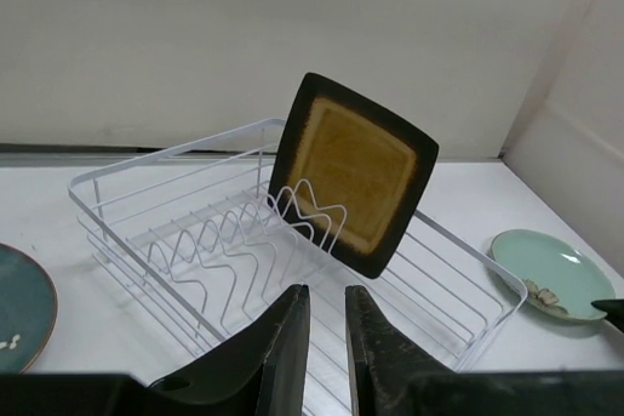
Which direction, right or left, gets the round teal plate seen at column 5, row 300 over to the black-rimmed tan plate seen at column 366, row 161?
right
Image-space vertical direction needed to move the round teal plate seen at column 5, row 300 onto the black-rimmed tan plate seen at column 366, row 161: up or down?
up
